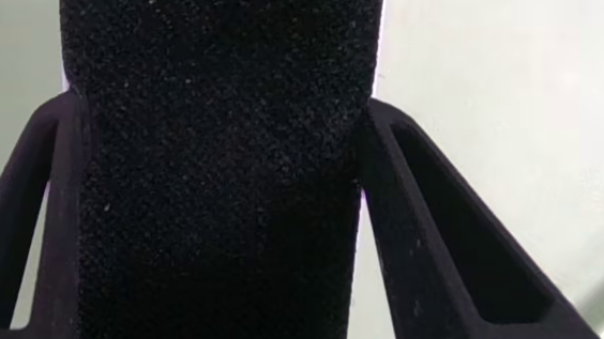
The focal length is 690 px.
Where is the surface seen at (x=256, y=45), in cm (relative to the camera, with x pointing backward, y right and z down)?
(-13.3, -0.9, -2.4)

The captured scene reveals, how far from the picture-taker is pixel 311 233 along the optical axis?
0.477 feet

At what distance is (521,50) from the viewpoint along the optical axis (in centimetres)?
27.2

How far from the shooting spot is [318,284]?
0.488 ft

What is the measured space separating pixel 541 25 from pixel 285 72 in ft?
0.550

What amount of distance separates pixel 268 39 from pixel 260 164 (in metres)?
0.025

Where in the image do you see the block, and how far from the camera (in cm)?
(223, 105), 13.6 cm

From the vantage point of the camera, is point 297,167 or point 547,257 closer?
point 297,167

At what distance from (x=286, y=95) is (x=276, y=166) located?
0.014 metres

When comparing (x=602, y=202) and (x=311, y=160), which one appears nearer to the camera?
(x=311, y=160)

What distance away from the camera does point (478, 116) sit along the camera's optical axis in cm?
27.2

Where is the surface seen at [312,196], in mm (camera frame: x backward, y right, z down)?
(-143, 1, 5)

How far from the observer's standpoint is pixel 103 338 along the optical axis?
0.148 meters

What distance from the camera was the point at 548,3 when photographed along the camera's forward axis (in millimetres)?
272

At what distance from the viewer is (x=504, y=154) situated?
10.77 inches

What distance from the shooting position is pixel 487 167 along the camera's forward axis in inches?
10.75

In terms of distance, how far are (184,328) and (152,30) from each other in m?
0.064

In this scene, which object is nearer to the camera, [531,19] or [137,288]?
[137,288]
